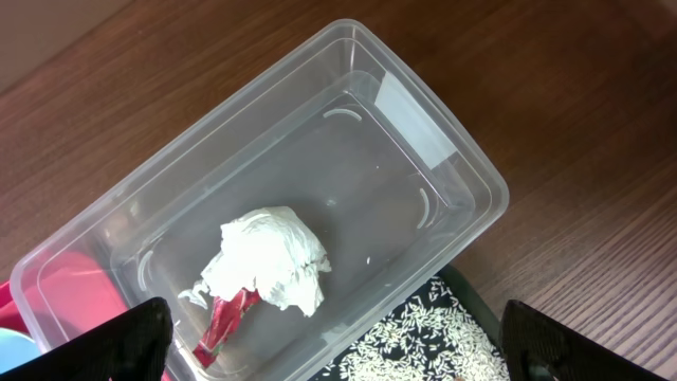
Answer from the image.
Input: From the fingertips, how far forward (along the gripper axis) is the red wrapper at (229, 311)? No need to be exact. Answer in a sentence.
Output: Along where the gripper points, the separation between its tips and the red wrapper at (229, 311) is 16 centimetres.
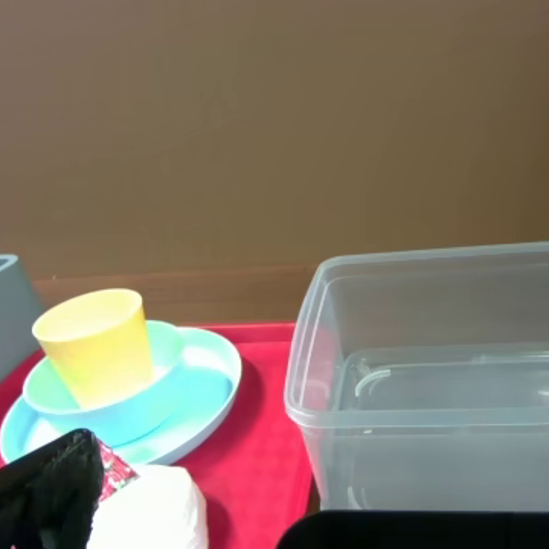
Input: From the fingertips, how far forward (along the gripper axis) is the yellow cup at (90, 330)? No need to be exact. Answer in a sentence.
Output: Along where the gripper points, the separation between its tips and the yellow cup at (90, 330) is 23 centimetres.
